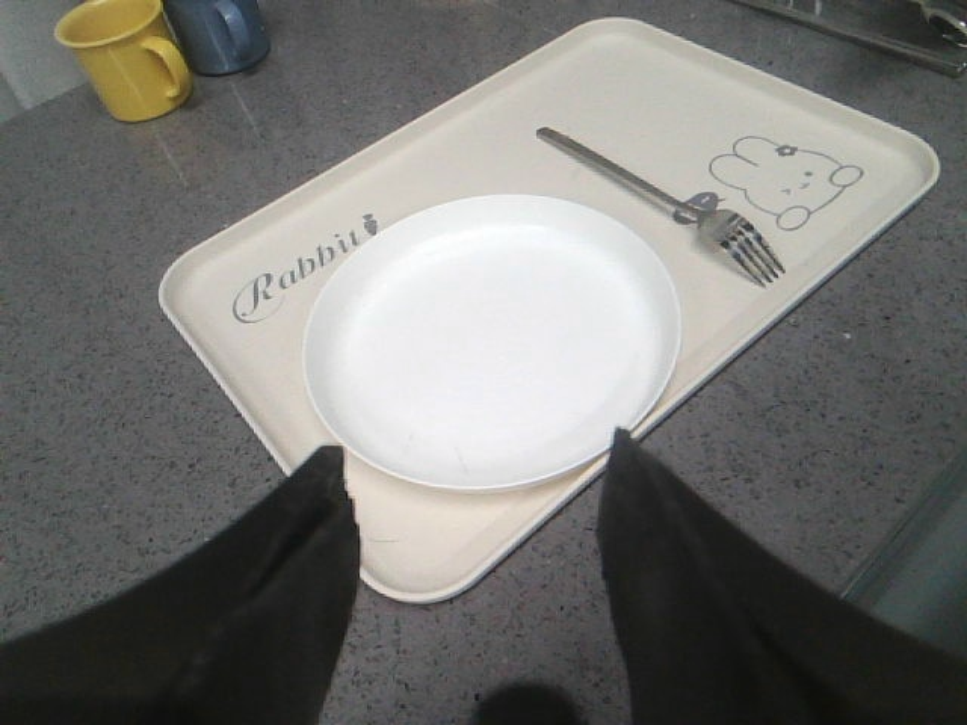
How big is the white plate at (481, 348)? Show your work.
Physical span ≈ 18.2 cm
Opposite edges: (304, 342), (679, 342)
Span in pixels = 679 - 304 = 375 px
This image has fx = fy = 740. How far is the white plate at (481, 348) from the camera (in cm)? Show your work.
Distance = focal length · physical span / span in pixels = 740 · 18.2 / 375 = 35.9 cm
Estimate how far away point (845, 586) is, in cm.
28.1
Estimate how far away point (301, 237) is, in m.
0.448
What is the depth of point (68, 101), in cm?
59.7
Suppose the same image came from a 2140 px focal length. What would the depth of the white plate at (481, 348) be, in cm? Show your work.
Distance = focal length · physical span / span in pixels = 2140 · 18.2 / 375 = 103.9 cm
